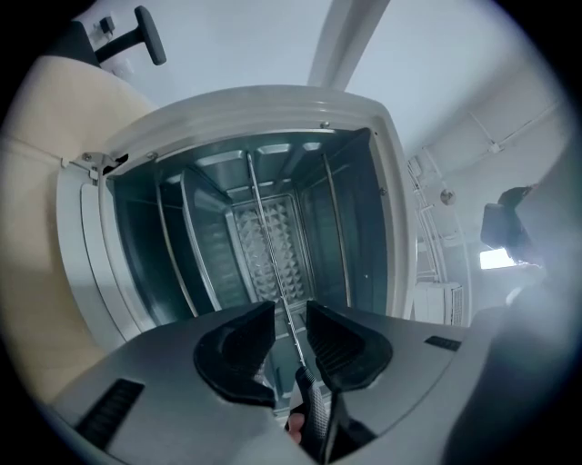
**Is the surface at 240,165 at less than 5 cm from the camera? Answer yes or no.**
No

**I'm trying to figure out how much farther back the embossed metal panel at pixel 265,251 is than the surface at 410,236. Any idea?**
22.2 cm

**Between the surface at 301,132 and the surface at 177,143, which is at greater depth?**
The surface at 301,132

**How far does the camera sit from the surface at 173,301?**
10.7 cm

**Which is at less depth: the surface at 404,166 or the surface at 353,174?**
The surface at 404,166

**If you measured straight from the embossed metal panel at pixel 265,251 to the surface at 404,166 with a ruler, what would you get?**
30.1 cm

